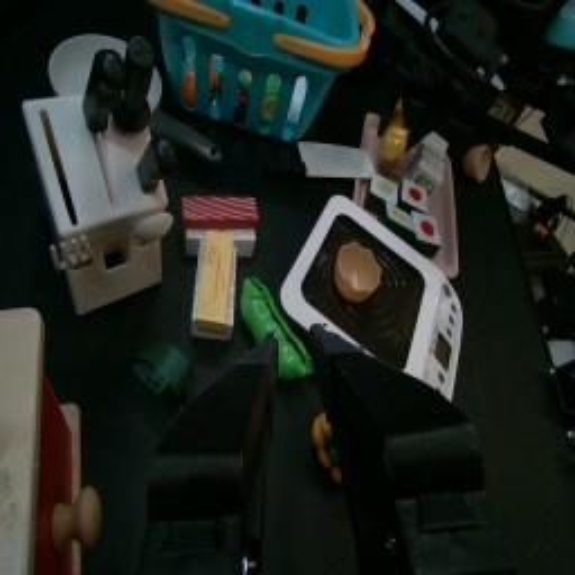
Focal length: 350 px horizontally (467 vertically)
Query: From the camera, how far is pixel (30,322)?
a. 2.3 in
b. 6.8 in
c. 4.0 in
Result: b.
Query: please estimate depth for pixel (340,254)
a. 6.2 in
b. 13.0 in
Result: b.
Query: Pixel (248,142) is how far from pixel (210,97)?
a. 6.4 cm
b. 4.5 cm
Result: a.
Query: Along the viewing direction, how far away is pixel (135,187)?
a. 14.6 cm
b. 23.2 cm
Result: b.
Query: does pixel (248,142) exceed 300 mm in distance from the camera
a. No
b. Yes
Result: b.
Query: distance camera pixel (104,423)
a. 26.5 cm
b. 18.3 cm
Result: a.
